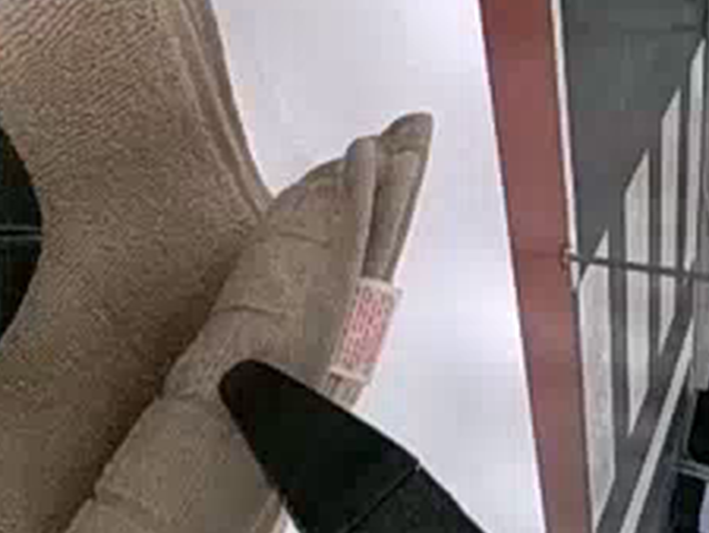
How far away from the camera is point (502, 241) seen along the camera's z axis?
0.538 meters

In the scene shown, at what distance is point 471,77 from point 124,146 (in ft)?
0.989

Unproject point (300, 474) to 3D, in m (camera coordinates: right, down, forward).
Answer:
(-0.012, 0.045, 0.149)

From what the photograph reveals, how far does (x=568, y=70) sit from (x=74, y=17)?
3287 mm

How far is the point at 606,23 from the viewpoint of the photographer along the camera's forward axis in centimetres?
356.4

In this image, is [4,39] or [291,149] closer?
[4,39]

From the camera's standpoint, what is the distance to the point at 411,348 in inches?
17.57

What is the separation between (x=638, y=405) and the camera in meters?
5.661

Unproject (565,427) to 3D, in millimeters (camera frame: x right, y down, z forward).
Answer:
(1198, 922, 4158)

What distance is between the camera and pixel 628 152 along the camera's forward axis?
427.4 centimetres

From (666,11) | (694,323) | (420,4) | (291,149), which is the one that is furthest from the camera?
(694,323)

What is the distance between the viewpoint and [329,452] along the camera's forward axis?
152 mm

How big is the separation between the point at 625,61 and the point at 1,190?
4261mm

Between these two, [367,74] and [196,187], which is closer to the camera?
[196,187]

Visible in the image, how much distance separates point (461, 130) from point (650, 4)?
14.498 feet

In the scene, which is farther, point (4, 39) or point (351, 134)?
point (351, 134)

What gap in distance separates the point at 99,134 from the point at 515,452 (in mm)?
538

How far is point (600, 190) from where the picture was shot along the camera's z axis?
12.759ft

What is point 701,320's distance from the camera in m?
7.387

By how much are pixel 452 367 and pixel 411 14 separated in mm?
247

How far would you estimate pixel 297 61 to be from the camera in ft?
1.011

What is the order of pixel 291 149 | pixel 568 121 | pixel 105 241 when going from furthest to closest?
1. pixel 568 121
2. pixel 291 149
3. pixel 105 241

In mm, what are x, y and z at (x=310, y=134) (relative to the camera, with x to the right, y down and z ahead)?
(-22, -63, 325)
